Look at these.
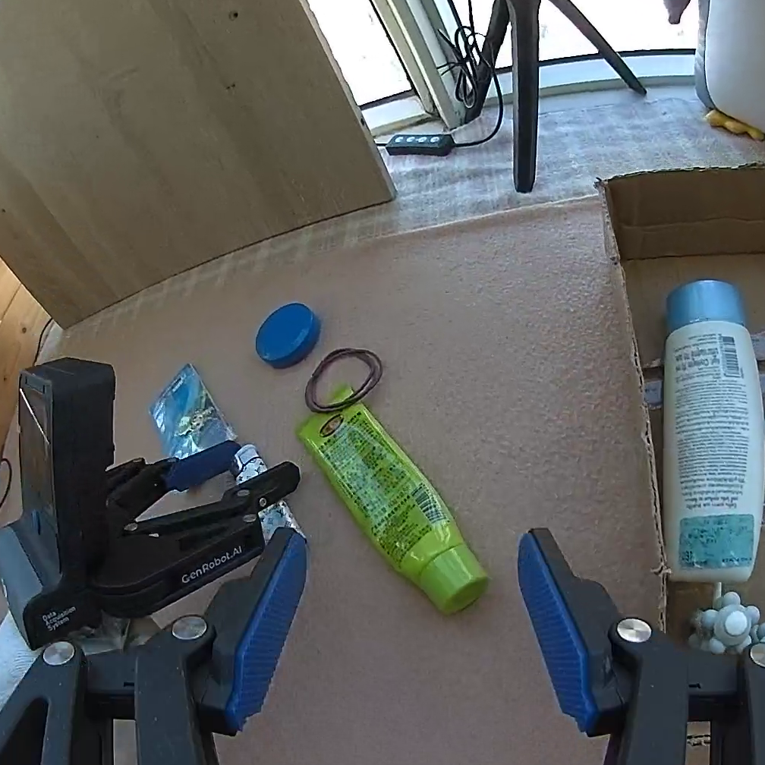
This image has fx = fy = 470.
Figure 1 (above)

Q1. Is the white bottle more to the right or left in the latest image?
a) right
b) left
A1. a

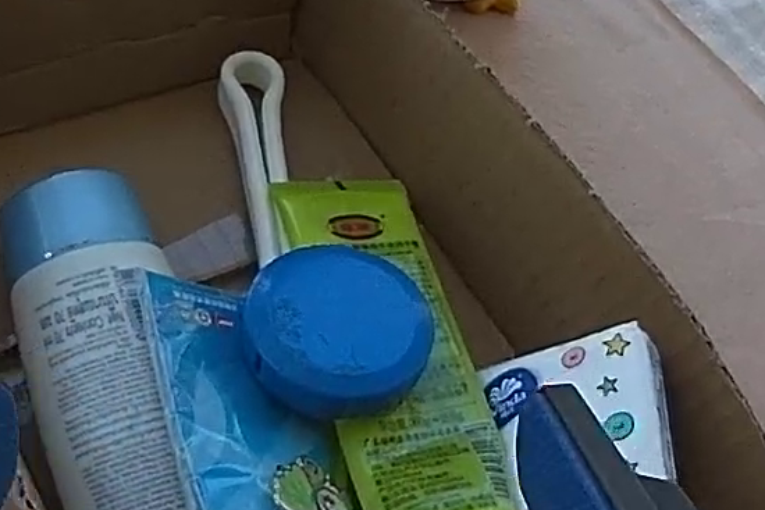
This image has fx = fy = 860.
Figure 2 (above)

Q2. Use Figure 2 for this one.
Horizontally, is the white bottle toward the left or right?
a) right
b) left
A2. b

